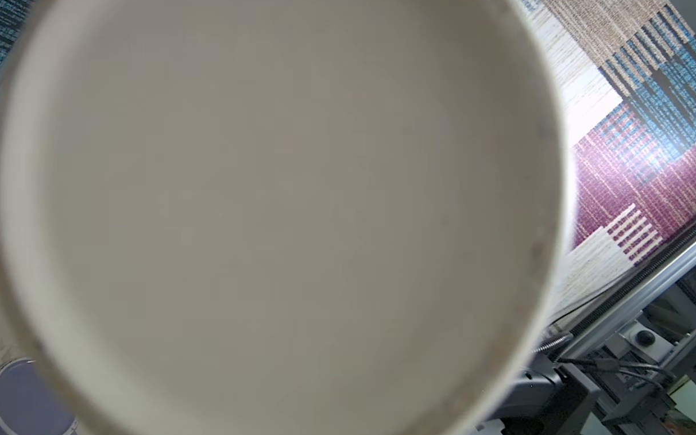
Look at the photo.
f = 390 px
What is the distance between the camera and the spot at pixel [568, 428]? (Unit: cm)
43.0

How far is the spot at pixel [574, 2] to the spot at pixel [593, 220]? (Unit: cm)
33.8

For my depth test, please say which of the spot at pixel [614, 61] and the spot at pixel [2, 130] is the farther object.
spot at pixel [614, 61]

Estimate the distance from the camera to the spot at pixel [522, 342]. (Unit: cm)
6.9

